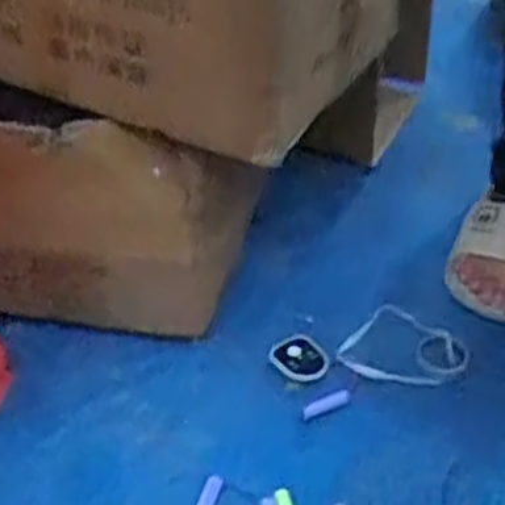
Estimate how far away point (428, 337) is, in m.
0.966
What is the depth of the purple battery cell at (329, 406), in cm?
90.3
